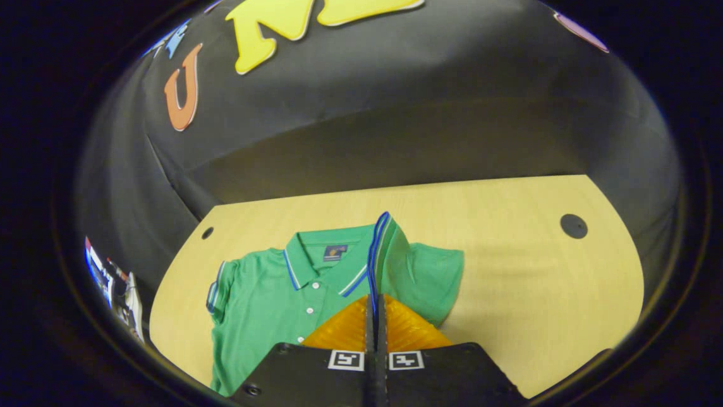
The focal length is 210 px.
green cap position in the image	Not found
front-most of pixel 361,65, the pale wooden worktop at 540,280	The pale wooden worktop at 540,280
